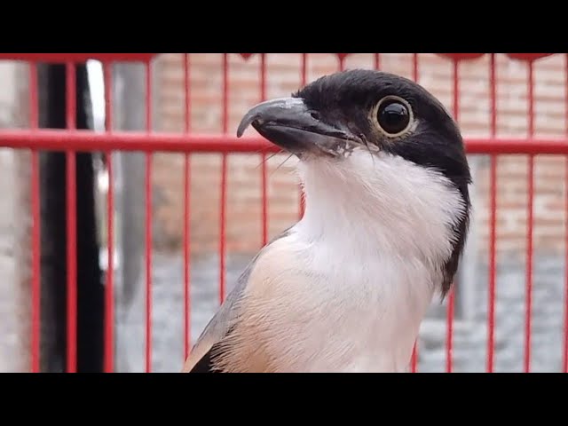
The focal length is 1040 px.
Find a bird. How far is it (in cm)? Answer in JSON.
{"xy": [350, 233], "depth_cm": 22.1}
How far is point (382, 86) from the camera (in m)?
0.214
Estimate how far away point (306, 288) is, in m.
0.222
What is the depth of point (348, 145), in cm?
21.6
